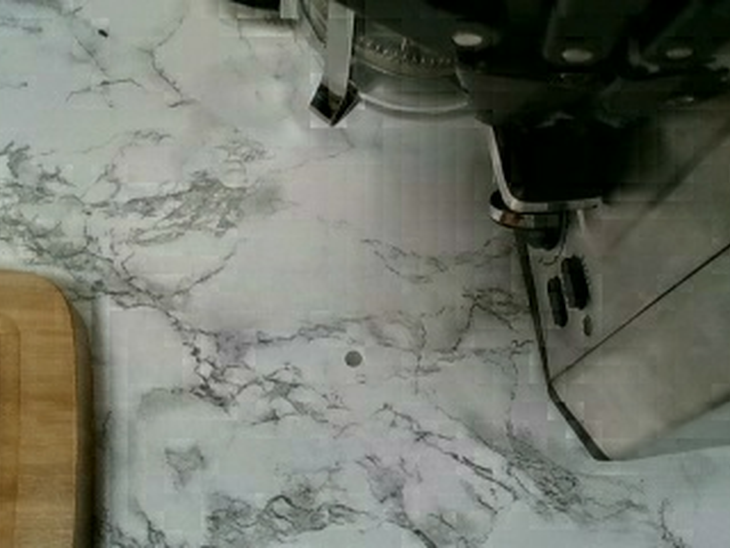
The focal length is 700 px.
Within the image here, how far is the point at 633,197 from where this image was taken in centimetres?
17.4

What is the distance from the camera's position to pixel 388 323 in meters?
0.263

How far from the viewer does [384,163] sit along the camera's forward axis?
0.291 metres

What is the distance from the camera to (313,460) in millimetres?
242

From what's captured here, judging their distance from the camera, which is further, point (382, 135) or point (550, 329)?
point (382, 135)

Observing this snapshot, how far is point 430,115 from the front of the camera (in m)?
0.301

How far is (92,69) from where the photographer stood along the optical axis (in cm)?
29.6

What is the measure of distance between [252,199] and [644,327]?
0.161 meters

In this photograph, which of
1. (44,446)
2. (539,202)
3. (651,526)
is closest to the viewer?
(539,202)

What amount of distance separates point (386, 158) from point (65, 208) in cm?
12.4

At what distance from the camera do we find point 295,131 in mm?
293

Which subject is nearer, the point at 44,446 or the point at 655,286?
the point at 655,286

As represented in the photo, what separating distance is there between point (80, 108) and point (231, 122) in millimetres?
58

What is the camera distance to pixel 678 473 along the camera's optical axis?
9.83 inches

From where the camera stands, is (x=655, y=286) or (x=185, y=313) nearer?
(x=655, y=286)

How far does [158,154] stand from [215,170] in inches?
0.90

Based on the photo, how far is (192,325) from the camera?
0.257 metres

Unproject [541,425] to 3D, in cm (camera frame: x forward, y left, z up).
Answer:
(25.3, -6.4, -5.5)

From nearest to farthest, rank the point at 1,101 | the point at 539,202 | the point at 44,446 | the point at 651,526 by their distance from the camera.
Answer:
the point at 539,202
the point at 44,446
the point at 651,526
the point at 1,101

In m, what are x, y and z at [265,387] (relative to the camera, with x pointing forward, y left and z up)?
(0.251, 0.035, -0.040)

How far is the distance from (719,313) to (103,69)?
253mm

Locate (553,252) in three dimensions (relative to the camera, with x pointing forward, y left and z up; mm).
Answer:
(226, -61, 7)

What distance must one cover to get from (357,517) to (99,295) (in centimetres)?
11.9
